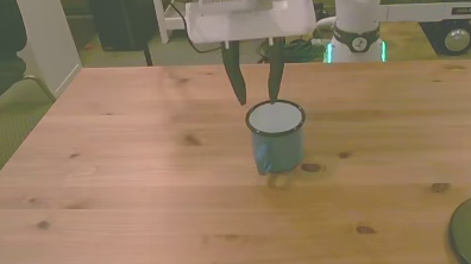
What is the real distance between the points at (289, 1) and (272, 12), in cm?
2.9
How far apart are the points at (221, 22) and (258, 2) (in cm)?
6.6
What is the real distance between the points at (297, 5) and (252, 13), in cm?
7.1
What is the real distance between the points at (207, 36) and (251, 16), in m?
0.081
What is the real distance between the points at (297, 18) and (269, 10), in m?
0.045
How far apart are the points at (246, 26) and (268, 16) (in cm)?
3.8
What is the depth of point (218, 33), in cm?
69.7
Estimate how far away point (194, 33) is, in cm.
71.2
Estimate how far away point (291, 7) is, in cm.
64.5
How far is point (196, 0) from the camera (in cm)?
69.5
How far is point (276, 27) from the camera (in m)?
0.659
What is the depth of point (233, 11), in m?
0.680
